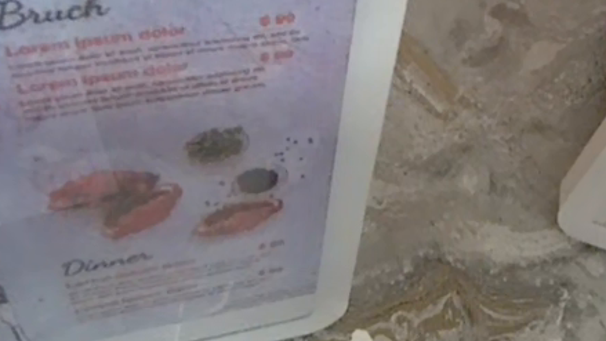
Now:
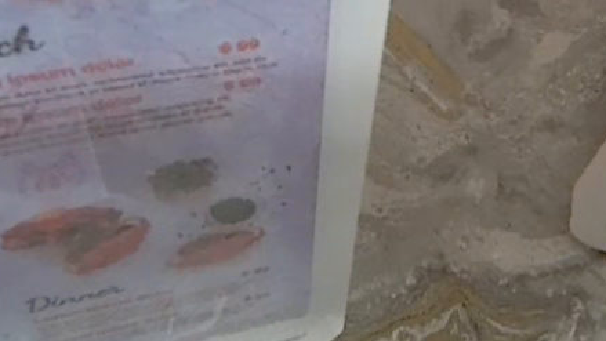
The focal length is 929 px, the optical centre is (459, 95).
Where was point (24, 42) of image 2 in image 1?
[93, 6]
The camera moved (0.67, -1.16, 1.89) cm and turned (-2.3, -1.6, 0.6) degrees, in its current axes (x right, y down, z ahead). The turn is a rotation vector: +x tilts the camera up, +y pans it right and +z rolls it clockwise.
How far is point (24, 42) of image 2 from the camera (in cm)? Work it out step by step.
Same point in image 1: (93, 6)
Lens distortion: small
Without the rotation = (93, 6) rotated by (2.3, 1.6, -0.6) degrees = (120, -27)
Shift in x = 120 - 24 = 96 px
Pixels from centre = 120 - 459 = -339 px
Depth = (focal length · move right - pixels from centre · move ahead) / shift = (929 · 0.67 - (-339) · 1.89) / 96 = (622.43 - (-640.71)) / 96 = 1263.14 / 96 = 13.2 cm
